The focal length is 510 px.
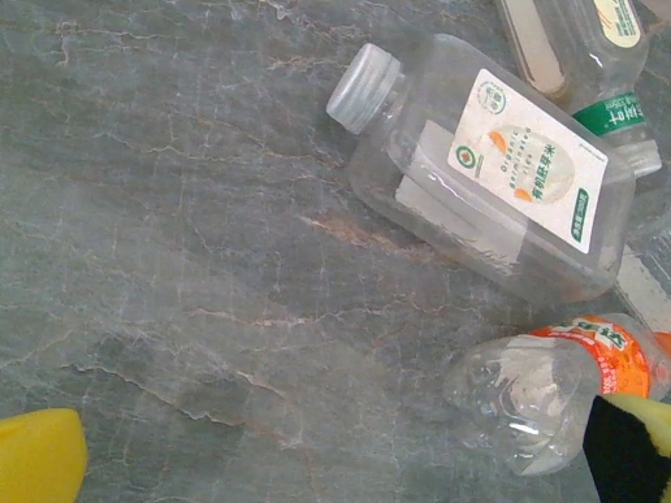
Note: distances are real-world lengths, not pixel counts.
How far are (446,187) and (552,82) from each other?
0.487 feet

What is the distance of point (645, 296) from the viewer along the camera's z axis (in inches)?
11.91

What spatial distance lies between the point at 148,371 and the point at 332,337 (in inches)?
3.27

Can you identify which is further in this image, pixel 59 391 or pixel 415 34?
pixel 415 34

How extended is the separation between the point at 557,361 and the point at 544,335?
30 millimetres

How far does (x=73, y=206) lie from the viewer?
21.1 centimetres

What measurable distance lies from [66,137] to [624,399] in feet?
0.725

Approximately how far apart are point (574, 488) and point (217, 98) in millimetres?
279

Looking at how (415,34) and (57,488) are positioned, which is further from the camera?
(415,34)

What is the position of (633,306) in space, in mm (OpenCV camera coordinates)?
(181, 33, 313)

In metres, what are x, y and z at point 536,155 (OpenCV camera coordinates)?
(0.099, -0.047, 0.251)

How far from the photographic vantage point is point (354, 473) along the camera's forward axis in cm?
23.6

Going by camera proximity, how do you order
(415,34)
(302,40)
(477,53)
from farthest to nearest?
(415,34) → (302,40) → (477,53)

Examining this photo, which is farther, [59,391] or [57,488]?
[59,391]

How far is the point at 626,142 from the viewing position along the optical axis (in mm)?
290

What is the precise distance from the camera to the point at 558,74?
31.4 centimetres

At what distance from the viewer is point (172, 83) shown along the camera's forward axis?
0.238 m

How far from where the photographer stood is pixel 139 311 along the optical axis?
0.698ft

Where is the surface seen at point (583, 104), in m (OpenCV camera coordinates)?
(0.146, -0.087, 0.300)

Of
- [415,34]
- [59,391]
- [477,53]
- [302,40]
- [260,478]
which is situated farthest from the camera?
[415,34]

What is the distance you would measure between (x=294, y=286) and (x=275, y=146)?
0.231 ft

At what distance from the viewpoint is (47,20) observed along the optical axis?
0.724 ft

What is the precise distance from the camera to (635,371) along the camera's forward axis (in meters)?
0.242
